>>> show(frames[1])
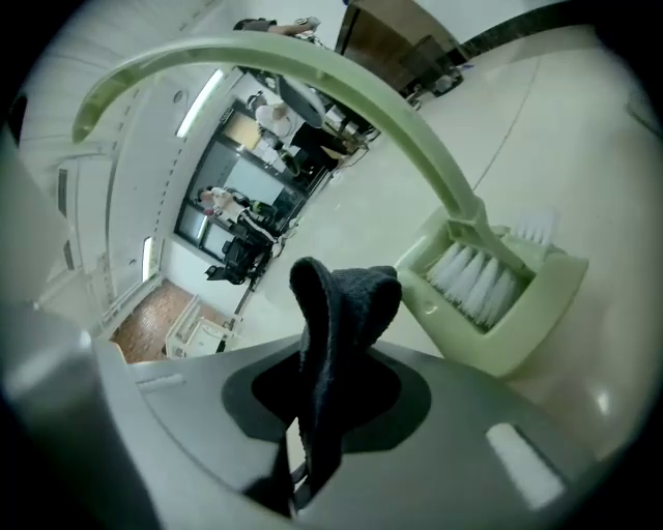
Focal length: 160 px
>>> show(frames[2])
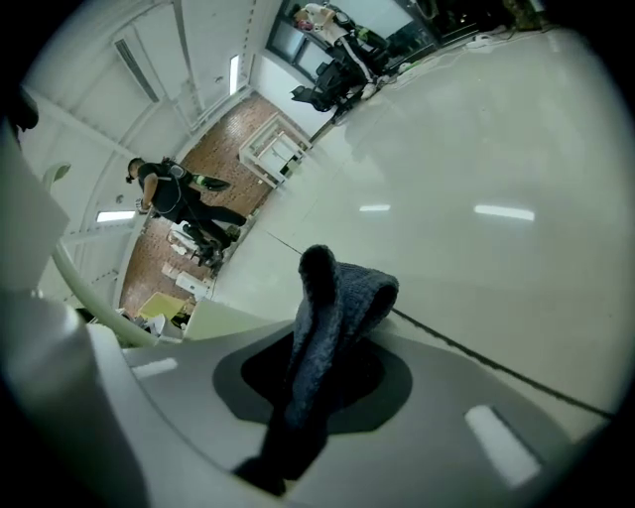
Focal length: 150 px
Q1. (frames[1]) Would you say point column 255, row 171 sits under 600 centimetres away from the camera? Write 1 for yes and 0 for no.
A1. 1

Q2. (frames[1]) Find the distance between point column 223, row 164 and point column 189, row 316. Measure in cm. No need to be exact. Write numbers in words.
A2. two hundred ninety-five centimetres

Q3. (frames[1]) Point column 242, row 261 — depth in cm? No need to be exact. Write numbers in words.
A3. two hundred sixty centimetres

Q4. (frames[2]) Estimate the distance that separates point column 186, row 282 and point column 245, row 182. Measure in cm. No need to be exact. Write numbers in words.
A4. three hundred nineteen centimetres

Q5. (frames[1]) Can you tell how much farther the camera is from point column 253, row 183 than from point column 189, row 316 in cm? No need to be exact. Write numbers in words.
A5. one hundred thirty-seven centimetres

